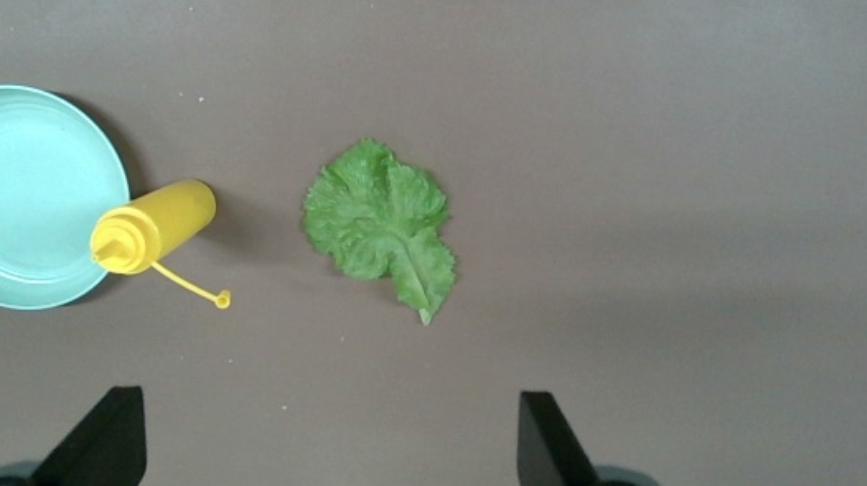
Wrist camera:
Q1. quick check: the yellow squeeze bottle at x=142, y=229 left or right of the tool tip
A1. Left

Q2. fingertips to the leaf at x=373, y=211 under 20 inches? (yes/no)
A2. Yes

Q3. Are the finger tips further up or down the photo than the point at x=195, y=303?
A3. Down

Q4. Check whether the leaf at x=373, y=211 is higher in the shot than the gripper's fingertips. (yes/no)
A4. Yes

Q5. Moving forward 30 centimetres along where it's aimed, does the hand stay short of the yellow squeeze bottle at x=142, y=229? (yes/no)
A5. No

